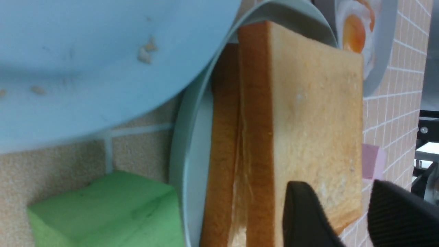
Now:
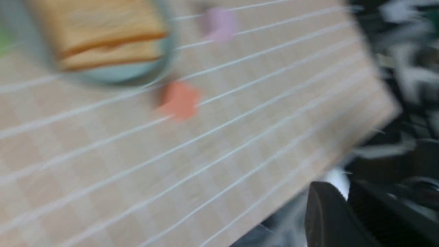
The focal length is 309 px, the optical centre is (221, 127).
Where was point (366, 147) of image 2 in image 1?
out of view
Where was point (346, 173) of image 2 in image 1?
out of view
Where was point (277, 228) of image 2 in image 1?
out of view
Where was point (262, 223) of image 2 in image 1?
out of view
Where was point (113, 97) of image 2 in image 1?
out of view
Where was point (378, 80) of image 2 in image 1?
hidden
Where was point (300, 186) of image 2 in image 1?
out of view
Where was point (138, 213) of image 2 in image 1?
out of view
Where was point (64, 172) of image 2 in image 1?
out of view
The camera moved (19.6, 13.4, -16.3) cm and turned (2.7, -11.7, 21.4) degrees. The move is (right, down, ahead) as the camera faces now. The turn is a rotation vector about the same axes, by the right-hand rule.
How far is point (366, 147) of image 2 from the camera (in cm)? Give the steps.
In image 1: out of view, so can't triangulate
Depth ~ 64.0 cm
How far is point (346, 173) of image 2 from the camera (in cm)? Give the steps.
In image 1: out of view, so can't triangulate
Depth ~ 57.3 cm
